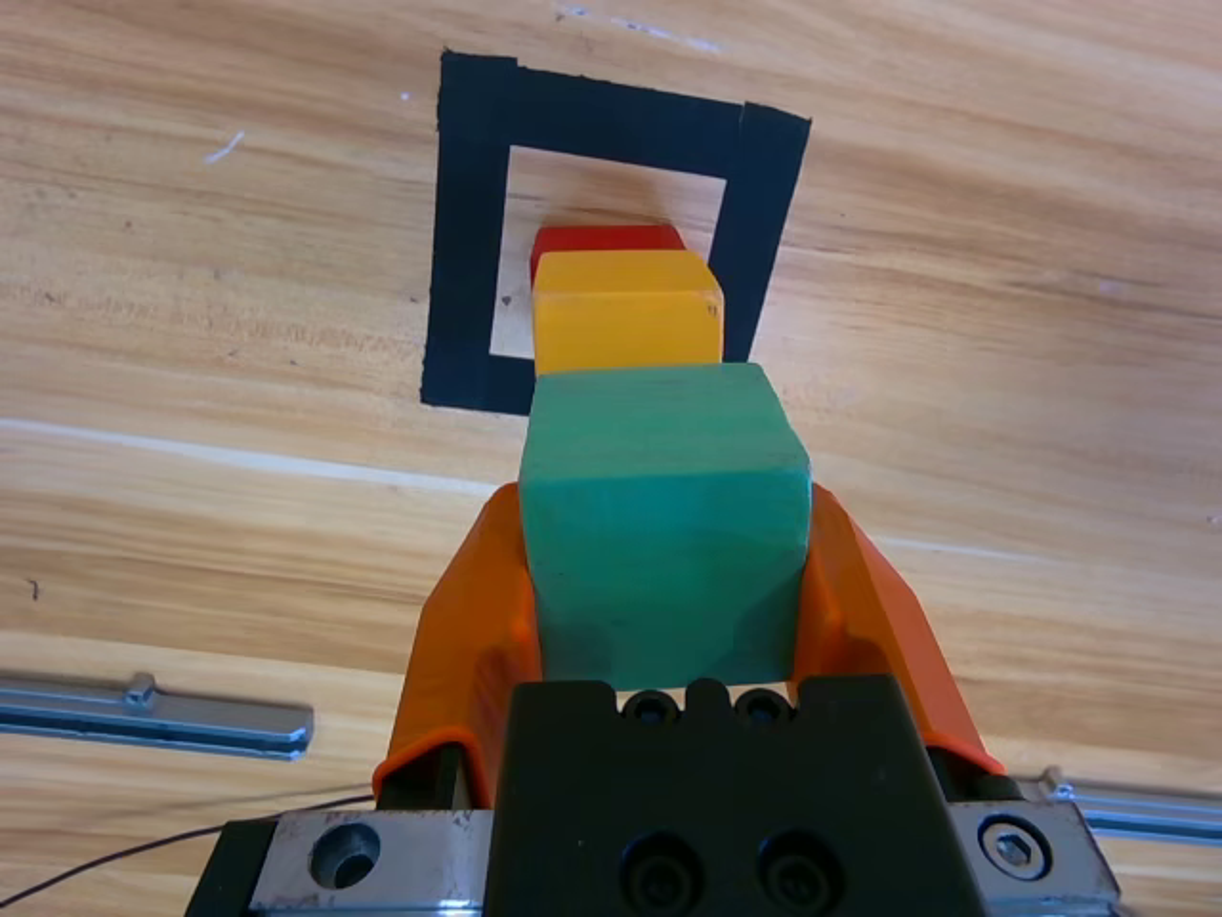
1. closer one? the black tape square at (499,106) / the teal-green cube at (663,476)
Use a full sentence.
For the black tape square at (499,106) versus the teal-green cube at (663,476), closer to the camera is the teal-green cube.
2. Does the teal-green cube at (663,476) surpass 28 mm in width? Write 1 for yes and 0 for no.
1
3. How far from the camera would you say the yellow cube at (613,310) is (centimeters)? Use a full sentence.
The yellow cube at (613,310) has a depth from the camera of 15.0 cm.
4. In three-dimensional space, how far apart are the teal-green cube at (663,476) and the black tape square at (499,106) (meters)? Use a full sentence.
The teal-green cube at (663,476) and the black tape square at (499,106) sit about 0.146 m from each other.
